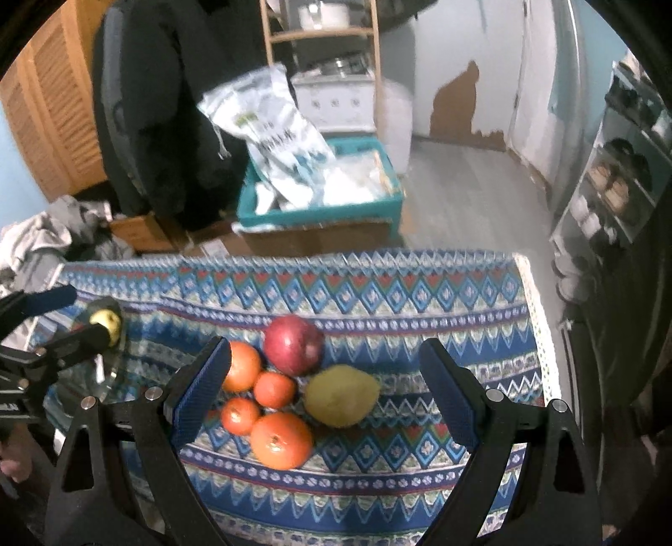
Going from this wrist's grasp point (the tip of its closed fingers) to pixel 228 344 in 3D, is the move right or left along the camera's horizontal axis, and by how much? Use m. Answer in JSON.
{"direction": "left", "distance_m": 0.044}

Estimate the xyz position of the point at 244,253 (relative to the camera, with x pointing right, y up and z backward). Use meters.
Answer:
(-0.254, 0.058, -0.789)

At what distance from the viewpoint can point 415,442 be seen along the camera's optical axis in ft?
0.79

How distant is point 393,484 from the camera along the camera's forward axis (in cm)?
20.7

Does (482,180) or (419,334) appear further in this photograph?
(482,180)

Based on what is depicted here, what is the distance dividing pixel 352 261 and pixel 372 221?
193 millimetres

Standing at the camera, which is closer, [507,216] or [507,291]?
[507,291]

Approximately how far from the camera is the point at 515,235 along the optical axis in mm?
876

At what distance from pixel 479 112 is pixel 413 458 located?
1.74m

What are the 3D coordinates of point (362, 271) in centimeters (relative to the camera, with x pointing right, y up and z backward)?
(5.3, 0.1, -36.6)

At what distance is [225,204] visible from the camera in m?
0.89

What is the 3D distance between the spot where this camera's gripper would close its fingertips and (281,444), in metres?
0.16

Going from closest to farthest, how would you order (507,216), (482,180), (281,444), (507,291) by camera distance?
(281,444)
(507,291)
(507,216)
(482,180)

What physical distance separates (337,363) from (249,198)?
1.418 ft

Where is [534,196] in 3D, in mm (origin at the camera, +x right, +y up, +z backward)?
(1140, 410, -1020)

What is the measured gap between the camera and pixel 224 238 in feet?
2.53

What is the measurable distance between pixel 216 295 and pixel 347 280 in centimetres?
19.9

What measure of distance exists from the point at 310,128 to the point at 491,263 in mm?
518

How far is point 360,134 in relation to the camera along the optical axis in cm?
66.4

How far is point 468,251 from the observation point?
36.0 centimetres

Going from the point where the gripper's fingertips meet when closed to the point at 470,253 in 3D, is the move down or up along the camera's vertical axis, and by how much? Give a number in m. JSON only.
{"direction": "up", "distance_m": 0.065}

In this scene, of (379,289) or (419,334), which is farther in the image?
(379,289)

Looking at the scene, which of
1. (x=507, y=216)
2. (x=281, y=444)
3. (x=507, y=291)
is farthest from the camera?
(x=507, y=216)

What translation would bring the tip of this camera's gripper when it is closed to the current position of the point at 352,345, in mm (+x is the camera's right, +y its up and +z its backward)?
(34, -59, -195)

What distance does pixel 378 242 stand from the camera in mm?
599

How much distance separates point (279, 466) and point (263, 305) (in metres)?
0.22

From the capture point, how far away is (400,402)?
273 mm
